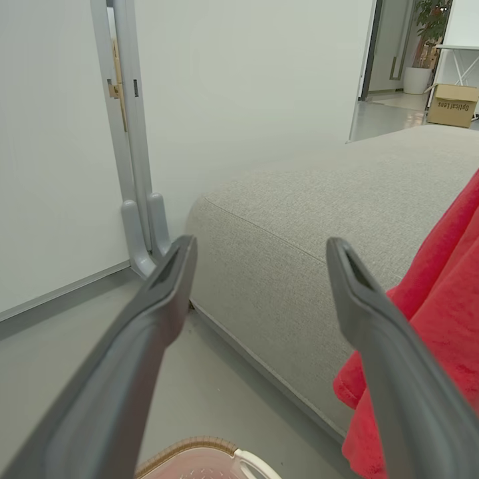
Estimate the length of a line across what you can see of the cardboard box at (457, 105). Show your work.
True size: about 36.8 cm
Edges: (431, 102), (474, 107)
Size in pixels = sqrt((474 - 431)^2 + (107 - 102)^2) = 43 px
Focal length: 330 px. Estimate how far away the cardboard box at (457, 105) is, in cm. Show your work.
Depth = focal length * true size / size in pixels = 330 * 36.8 / 43 = 282.4 cm
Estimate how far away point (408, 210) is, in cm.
47.1
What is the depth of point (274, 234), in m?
0.467
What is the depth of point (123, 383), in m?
0.061
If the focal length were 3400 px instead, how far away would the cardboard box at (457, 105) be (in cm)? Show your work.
Depth = focal length * true size / size in pixels = 3400 * 36.8 / 43 = 2909.8 cm
